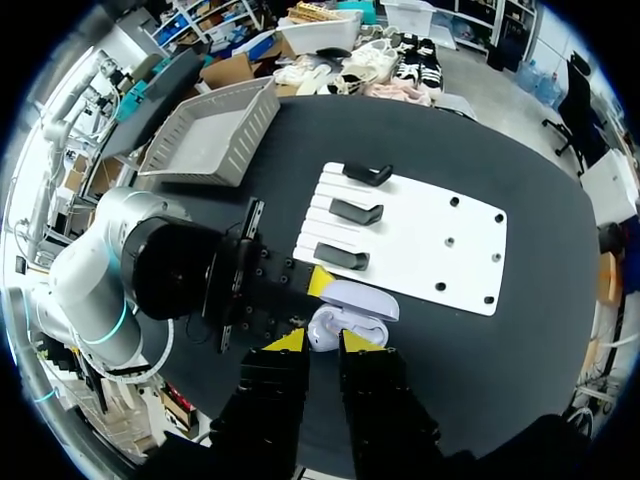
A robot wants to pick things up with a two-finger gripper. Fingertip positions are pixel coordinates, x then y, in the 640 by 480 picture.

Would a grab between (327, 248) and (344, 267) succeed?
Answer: No

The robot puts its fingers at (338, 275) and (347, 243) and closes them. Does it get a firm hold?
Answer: Yes

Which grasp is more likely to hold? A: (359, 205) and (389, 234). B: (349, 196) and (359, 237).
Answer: B

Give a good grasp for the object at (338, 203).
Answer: [[352, 231], [360, 203]]

